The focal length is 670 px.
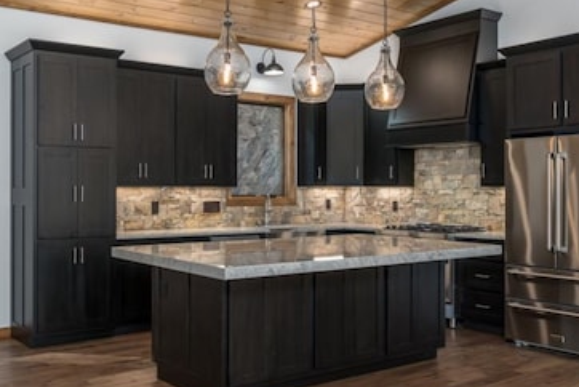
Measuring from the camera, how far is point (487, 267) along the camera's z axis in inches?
249

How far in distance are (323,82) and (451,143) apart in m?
2.88

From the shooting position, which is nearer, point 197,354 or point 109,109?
point 197,354

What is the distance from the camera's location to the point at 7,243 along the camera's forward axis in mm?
5667

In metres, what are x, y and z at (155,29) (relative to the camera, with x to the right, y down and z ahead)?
(-1.35, -1.66, 6.59)

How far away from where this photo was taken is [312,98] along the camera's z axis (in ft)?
13.9

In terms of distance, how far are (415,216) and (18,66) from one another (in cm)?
449

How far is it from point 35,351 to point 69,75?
90.4 inches

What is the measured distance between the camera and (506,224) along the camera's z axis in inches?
235

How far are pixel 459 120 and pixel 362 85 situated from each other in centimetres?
153

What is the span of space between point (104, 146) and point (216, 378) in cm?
262

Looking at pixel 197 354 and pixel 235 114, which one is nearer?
pixel 197 354

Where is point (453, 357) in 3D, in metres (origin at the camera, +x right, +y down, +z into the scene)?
(1.26, 1.28, 5.39)

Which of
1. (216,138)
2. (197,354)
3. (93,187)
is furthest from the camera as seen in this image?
(216,138)

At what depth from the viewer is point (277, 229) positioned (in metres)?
7.17

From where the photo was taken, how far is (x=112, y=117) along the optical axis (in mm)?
5804

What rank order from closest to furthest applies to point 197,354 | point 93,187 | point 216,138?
point 197,354, point 93,187, point 216,138

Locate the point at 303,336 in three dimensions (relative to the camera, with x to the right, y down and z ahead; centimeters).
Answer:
(8, 93, 437)

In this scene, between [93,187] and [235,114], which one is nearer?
[93,187]

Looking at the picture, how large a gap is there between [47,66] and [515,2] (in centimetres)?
445

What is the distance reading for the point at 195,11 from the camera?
640cm

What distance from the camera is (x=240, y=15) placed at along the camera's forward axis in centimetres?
663

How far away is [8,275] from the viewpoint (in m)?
5.68
